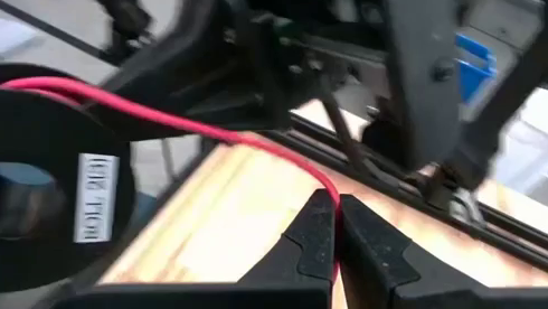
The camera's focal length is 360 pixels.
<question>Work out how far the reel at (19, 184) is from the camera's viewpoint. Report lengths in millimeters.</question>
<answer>107 mm</answer>
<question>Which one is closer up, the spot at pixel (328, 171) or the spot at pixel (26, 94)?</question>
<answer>the spot at pixel (26, 94)</answer>
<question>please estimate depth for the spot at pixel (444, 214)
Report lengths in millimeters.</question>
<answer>582 mm</answer>
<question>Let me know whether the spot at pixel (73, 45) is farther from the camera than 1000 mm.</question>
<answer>yes</answer>
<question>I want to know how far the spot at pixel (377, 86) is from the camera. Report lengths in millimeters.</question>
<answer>87 mm</answer>
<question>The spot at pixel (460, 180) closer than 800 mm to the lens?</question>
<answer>yes</answer>
